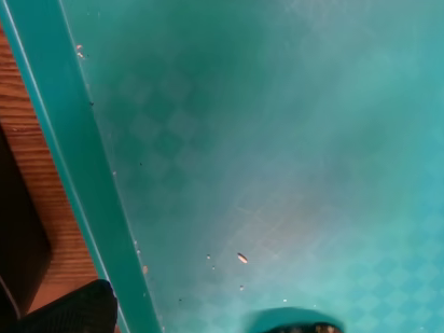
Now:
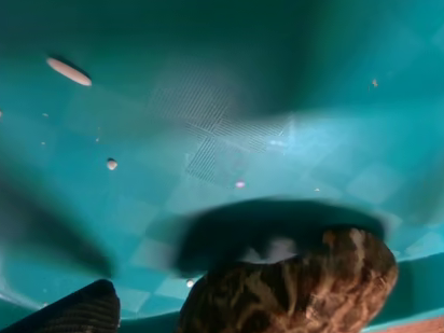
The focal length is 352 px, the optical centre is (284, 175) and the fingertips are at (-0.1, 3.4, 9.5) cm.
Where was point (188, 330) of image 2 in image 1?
out of view
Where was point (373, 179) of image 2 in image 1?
[338, 304]
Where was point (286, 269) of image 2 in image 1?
out of view
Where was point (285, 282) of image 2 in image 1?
out of view
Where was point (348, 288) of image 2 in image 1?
out of view
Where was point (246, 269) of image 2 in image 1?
out of view
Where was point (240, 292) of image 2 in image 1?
out of view
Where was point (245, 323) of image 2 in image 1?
out of view
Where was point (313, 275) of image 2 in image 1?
out of view
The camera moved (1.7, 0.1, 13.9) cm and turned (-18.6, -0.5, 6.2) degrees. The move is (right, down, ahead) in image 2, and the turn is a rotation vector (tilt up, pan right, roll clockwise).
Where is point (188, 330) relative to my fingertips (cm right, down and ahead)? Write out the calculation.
Match in image 1: out of view, so can't triangulate
Depth ≈ 8.7 cm
Right of the camera = (x - centre x) × depth / focal length = (188 - 284) × 8.7 / 352 = -2.4 cm
Down from the camera = (y - centre y) × depth / focal length = (330 - 175) × 8.7 / 352 = 3.8 cm
Offset = (right, down, depth) - fingertips = (-2.4, 3.8, 8.7) - (-0.1, 3.4, 9.5) = (-2.3, 0.4, -0.8) cm
If I closed now, would that point be between the fingertips? maybe
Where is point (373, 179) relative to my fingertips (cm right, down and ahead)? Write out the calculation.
Match in image 1: (338, 304)
Lens distortion: small
Corrected for the turn = (338, 304) rotated by (18.6, 0.5, -6.2) degrees = (345, 178)
Disparity in x = 345 - 373 = -28 px
Pixels from centre = 345 - 284 = 61 px
Depth = (focal length × move right - pixels from centre × move ahead) / disparity = (352 × 1.7 - 61 × 13.9) / (-28) = (598.4 - 847.9) / (-28) = -249.5 / (-28) = 8.9 cm
Right of the camera = (x - centre x) × depth / focal length = (373 - 284) × 8.9 / 352 = 2.3 cm
Down from the camera = (y - centre y) × depth / focal length = (179 - 175) × 8.9 / 352 = 0.1 cm
Offset = (right, down, depth) - fingertips = (2.3, 0.1, 8.9) - (-0.1, 3.4, 9.5) = (2.4, -3.3, -0.6) cm
If I closed now, would that point be between the fingertips? no
